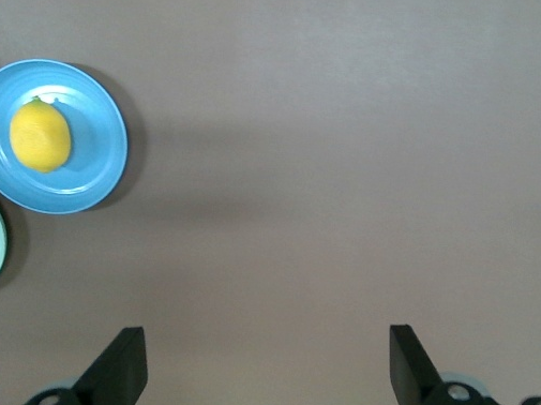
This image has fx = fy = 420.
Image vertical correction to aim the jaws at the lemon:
up
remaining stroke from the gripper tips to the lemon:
33 cm
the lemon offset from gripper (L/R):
29 cm left
